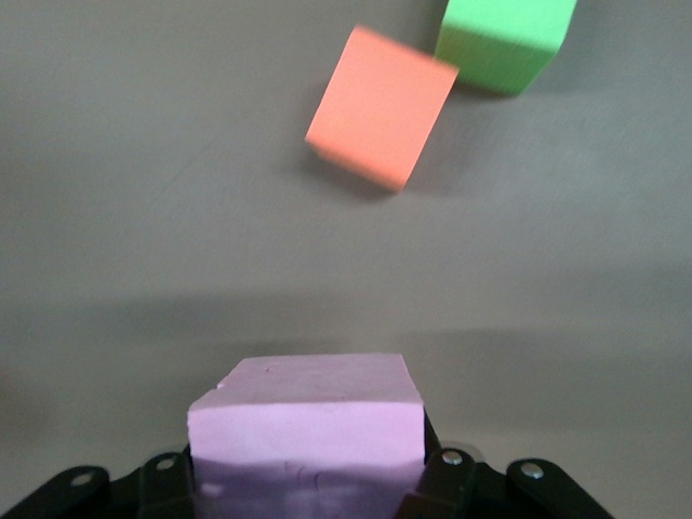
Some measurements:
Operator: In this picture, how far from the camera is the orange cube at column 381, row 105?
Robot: The orange cube at column 381, row 105 sits 21.3 cm from the camera.
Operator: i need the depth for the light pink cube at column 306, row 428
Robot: The range from the camera to the light pink cube at column 306, row 428 is 10.5 cm.
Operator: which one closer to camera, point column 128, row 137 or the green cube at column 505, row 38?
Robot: Between point column 128, row 137 and the green cube at column 505, row 38, the lens is nearest to the green cube at column 505, row 38.
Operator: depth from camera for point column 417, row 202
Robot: Point column 417, row 202 is at a depth of 27.6 cm.
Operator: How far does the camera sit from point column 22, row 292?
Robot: The camera is separated from point column 22, row 292 by 30.6 cm.
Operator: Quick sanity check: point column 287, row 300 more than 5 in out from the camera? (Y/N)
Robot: Y
